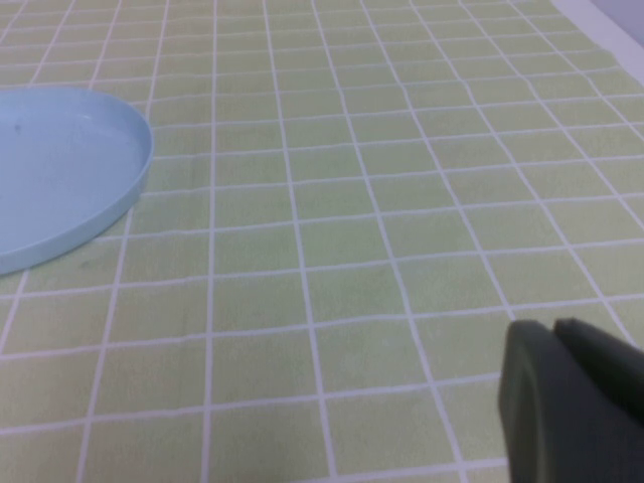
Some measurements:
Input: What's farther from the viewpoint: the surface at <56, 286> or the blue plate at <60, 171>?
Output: the blue plate at <60, 171>
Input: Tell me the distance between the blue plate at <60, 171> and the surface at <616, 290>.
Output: approx. 35.7 cm
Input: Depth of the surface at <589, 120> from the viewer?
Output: approx. 46.8 cm
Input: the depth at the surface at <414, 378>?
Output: approx. 28.6 cm
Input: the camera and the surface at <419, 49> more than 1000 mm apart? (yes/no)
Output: no
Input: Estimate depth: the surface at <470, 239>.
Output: approx. 36.2 cm
